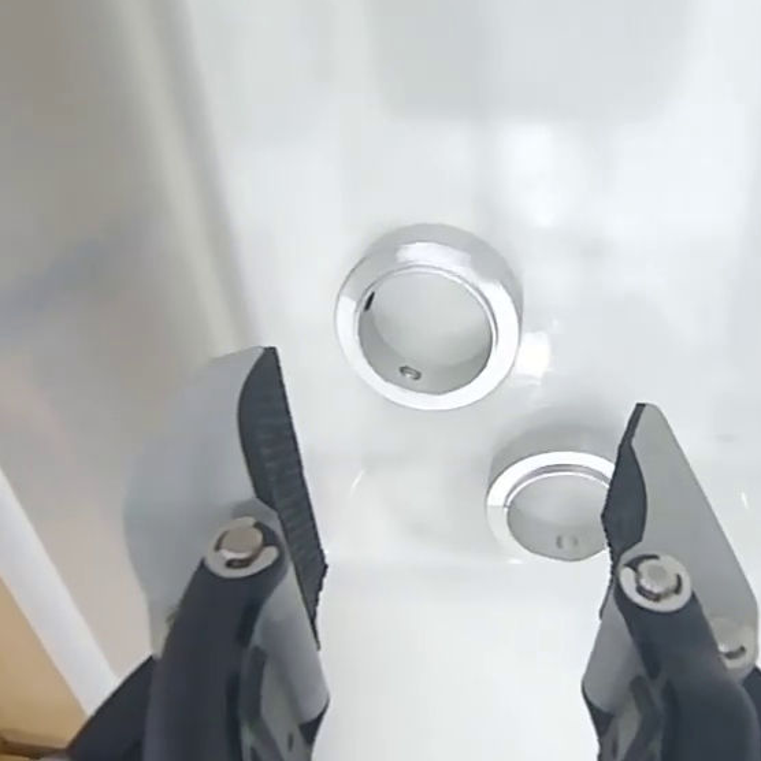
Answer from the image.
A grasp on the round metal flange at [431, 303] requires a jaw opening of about 50 millimetres.
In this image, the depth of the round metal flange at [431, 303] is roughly 182 millimetres.
